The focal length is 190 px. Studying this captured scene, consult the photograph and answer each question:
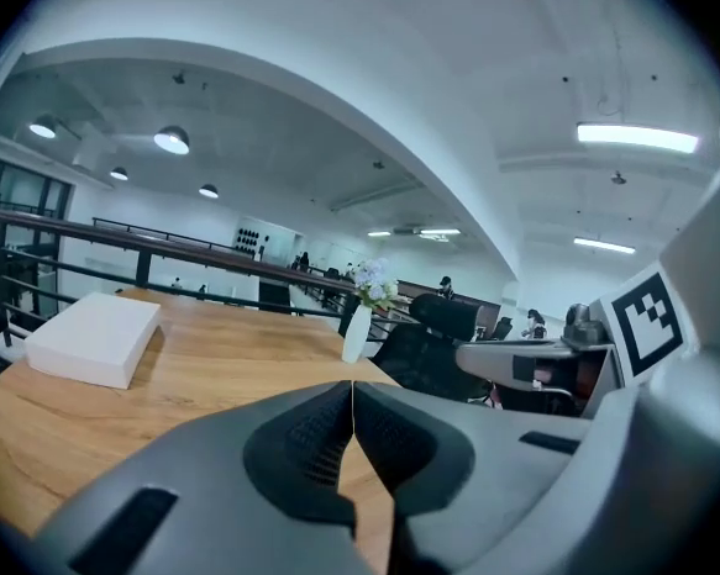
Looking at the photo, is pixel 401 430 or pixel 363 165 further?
pixel 363 165

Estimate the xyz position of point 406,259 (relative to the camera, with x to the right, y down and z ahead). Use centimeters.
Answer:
(158.1, -94.0, 620.6)

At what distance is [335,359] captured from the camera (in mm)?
641

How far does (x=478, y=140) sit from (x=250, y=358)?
10.891 feet

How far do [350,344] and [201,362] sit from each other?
0.454 m

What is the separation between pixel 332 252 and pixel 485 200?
462.8 centimetres

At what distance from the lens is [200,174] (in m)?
3.744

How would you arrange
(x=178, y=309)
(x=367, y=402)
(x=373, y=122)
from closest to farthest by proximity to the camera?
(x=367, y=402)
(x=178, y=309)
(x=373, y=122)

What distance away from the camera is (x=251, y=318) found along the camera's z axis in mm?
744

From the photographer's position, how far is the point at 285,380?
43.2 centimetres

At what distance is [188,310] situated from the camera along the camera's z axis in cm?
56.8

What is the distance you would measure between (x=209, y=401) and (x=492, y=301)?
5744 mm

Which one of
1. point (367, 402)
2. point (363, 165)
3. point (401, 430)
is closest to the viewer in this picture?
point (401, 430)

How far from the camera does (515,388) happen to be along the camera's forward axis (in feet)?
0.367

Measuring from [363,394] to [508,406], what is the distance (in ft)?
0.469

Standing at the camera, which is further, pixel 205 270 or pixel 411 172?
pixel 205 270

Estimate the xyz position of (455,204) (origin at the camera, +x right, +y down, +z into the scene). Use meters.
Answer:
(1.101, -0.966, 1.955)

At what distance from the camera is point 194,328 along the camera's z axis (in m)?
0.476

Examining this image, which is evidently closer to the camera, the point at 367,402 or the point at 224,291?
the point at 367,402

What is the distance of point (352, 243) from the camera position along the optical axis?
6033 millimetres

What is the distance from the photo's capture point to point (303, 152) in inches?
135.36

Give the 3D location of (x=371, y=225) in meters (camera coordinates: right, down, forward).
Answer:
(0.362, -2.001, 5.847)

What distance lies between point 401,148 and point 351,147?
2.418 m
